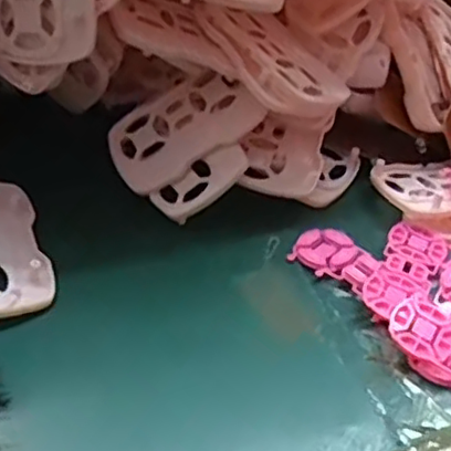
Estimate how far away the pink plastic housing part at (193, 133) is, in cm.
38.0
